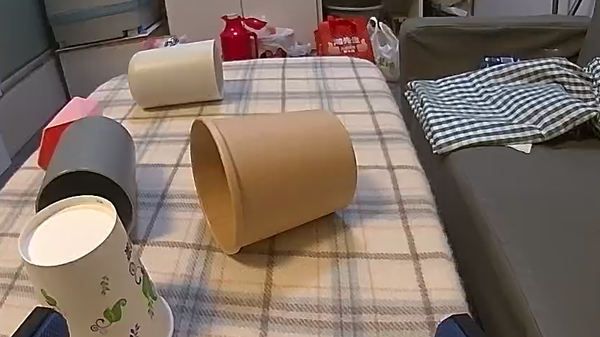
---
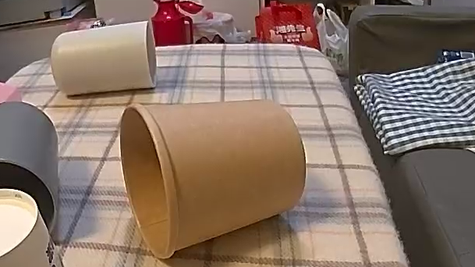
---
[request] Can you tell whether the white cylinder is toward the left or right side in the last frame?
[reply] Left
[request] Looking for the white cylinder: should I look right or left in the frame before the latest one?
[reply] Left
